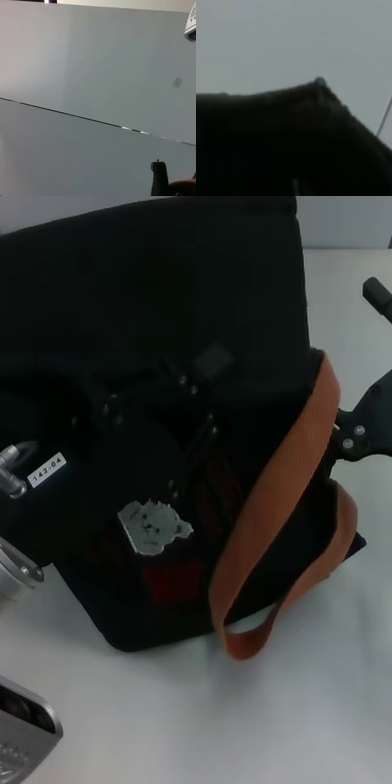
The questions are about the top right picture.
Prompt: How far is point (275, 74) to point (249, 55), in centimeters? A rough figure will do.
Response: It comes to 5 centimeters.

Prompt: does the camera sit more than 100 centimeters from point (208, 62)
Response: No.

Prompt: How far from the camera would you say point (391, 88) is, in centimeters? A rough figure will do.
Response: Roughly 60 centimeters from the viewpoint.

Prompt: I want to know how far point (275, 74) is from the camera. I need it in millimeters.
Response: 718 millimeters, roughly.

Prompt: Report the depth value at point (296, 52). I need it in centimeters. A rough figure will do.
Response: Roughly 71 centimeters from the viewpoint.

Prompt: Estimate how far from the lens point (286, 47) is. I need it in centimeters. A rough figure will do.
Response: Point (286, 47) sits about 72 centimeters away.

